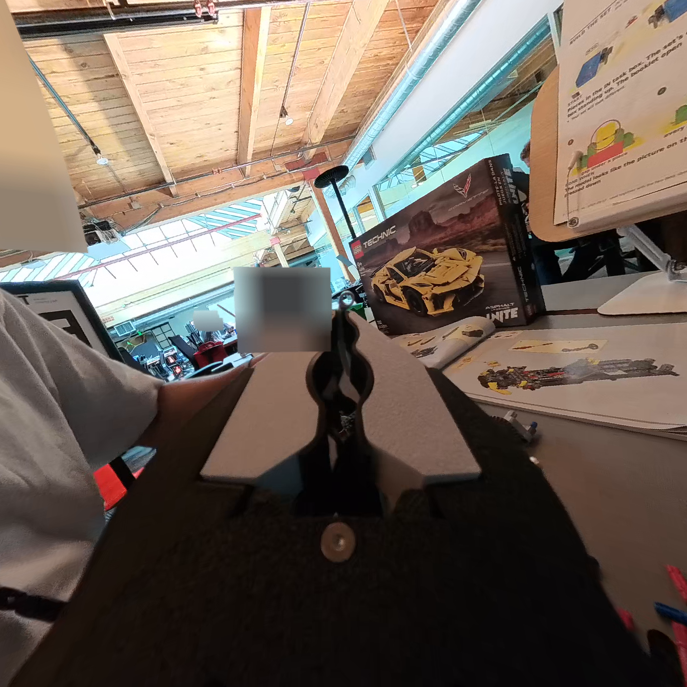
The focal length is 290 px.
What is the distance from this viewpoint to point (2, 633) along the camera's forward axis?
179 mm

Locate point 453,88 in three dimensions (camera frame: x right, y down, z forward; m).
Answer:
(1.432, -3.329, 3.764)

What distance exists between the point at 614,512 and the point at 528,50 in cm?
478.5

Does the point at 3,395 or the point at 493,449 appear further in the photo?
the point at 3,395

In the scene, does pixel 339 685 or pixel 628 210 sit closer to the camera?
pixel 339 685

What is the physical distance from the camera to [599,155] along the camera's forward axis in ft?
1.15

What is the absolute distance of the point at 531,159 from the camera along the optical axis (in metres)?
0.43

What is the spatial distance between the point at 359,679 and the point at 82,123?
188.69 inches

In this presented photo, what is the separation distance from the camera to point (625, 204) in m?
0.31

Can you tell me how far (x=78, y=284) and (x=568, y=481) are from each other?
0.96 m

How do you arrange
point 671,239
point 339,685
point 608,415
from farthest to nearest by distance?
point 671,239
point 608,415
point 339,685

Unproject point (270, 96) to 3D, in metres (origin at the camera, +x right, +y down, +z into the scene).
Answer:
(-0.977, -3.293, 3.848)

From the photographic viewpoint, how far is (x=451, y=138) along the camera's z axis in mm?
4405

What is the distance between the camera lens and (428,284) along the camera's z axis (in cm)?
58.7

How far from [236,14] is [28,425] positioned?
13.119 feet

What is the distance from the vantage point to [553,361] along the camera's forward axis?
1.088 feet

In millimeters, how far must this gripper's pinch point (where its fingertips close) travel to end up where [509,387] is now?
256

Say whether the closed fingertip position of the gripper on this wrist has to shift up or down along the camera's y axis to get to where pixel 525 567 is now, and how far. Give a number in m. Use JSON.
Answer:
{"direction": "down", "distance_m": 0.051}

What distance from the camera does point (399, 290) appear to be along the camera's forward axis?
66.1cm

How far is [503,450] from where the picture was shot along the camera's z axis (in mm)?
69

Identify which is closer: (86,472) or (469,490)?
(469,490)

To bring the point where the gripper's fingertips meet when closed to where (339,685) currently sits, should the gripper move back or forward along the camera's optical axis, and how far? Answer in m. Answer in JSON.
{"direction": "back", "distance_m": 0.116}

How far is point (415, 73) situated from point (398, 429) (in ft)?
14.54

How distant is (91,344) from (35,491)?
57.0 centimetres

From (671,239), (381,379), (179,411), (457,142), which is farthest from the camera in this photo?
(457,142)

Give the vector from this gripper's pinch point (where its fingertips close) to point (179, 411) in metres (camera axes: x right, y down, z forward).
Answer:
(-0.235, 0.113, 0.263)

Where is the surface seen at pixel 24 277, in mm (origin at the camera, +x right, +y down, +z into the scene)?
(-5220, -1073, 4711)
